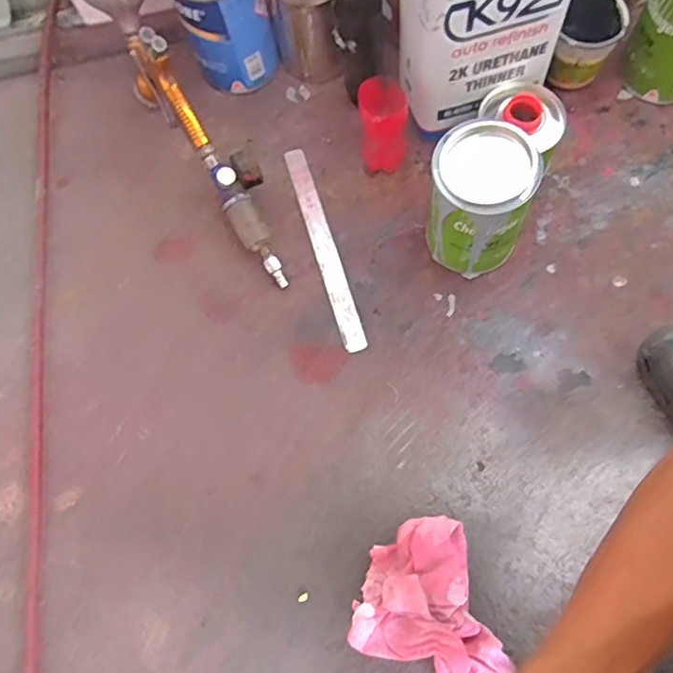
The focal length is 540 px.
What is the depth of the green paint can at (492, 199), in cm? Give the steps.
Edges: (480, 119), (480, 276)
Actual size ~ 17.4 cm
Apparent size = 276 - 119 = 157 px
Distance = focal length * actual size / apparent size = 540 * 17.4 / 157 = 59.8 cm
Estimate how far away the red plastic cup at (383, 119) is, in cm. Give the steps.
Edges: (383, 77), (383, 173)
Actual size ~ 11.5 cm
Apparent size = 173 - 77 = 96 px
Distance = focal length * actual size / apparent size = 540 * 11.5 / 96 = 64.7 cm
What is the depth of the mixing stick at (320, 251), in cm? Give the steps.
Edges: (292, 149), (358, 352)
Actual size ~ 26.3 cm
Apparent size = sqrt((358 - 292)**2 + (352 - 149)**2) = 213 px
Distance = focal length * actual size / apparent size = 540 * 26.3 / 213 = 66.7 cm
